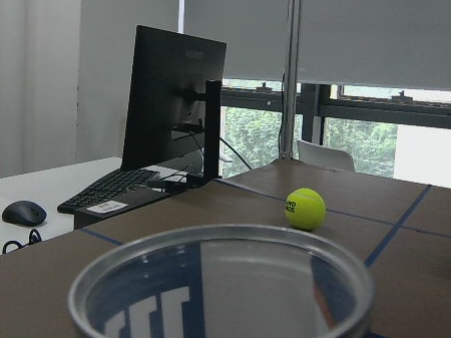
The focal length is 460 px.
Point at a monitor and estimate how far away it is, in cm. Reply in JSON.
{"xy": [178, 67], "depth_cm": 114.7}
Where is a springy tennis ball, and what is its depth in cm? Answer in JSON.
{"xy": [305, 208], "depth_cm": 77.6}
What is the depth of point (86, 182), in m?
1.39
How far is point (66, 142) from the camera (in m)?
2.38
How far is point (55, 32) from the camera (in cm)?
239.0
